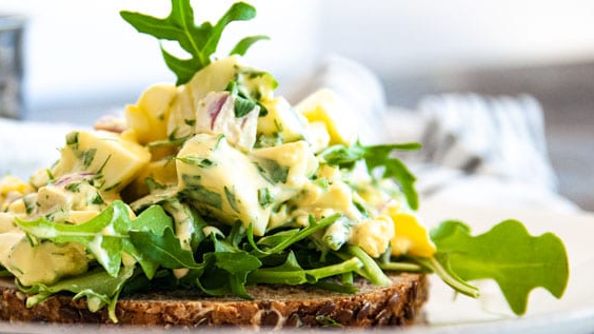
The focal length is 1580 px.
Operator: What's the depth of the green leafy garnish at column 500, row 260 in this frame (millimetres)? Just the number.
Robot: 421
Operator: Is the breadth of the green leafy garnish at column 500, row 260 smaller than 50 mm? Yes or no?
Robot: Yes.
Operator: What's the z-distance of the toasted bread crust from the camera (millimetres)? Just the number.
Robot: 369
